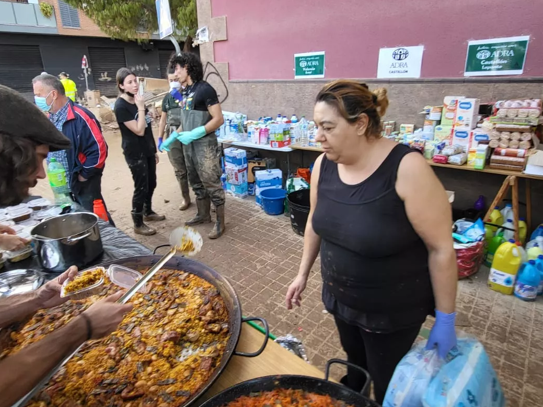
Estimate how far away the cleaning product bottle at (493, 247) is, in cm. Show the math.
Opposite edges: (503, 231), (484, 262)
Real size ≈ 37.9 cm
Size in the image = √((503 − 484)² + (262 − 231)²) = 36 px
Focal length ≈ 330 px
Depth = focal length × real size / size in the image = 330 × 37.9 / 36 = 347.4 cm
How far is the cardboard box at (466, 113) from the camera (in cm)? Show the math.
Opposite edges: (466, 98), (466, 128)
Real size ≈ 33.0 cm
Size in the image = 128 − 98 = 30 px
Depth = focal length × real size / size in the image = 330 × 33.0 / 30 = 363.0 cm
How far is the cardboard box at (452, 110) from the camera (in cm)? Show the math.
Opposite edges: (455, 95), (450, 125)
Real size ≈ 34.2 cm
Size in the image = √((455 − 450)² + (125 − 95)²) = 30 px
Depth = focal length × real size / size in the image = 330 × 34.2 / 30 = 376.2 cm
